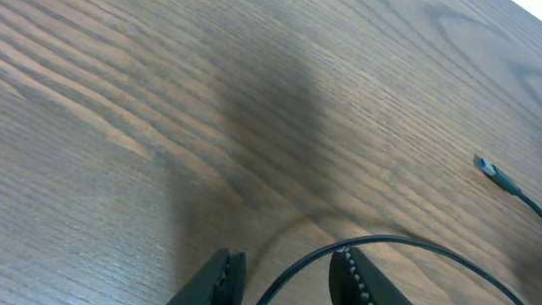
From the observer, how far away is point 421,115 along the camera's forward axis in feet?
0.863

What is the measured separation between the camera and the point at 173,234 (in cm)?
18.5

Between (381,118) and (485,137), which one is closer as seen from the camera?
(381,118)

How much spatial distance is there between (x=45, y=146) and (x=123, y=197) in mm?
50

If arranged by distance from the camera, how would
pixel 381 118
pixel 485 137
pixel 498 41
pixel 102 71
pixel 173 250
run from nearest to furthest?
pixel 173 250, pixel 102 71, pixel 381 118, pixel 485 137, pixel 498 41

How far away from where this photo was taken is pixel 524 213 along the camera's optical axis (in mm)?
263

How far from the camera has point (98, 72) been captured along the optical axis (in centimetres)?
20.2

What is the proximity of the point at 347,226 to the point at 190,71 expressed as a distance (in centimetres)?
14.9

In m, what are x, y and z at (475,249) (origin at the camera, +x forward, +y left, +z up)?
(0.237, -0.158, -0.075)

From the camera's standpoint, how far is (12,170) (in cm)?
17.4

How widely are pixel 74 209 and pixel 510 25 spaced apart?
17.61 inches

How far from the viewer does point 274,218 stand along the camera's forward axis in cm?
20.3

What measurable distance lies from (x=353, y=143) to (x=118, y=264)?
169 millimetres

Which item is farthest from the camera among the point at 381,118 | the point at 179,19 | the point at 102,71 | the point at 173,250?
the point at 381,118

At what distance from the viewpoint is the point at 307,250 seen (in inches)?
7.96

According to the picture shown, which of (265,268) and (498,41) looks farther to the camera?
(498,41)

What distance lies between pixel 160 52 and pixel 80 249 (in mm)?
128

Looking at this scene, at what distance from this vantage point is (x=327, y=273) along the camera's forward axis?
201 mm

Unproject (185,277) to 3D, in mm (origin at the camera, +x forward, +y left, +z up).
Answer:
(179, 47, -69)

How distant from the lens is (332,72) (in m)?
0.251

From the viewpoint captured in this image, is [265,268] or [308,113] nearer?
[265,268]

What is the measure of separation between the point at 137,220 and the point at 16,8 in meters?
0.149

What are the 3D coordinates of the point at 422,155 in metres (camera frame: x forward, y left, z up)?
(0.251, -0.122, -0.002)
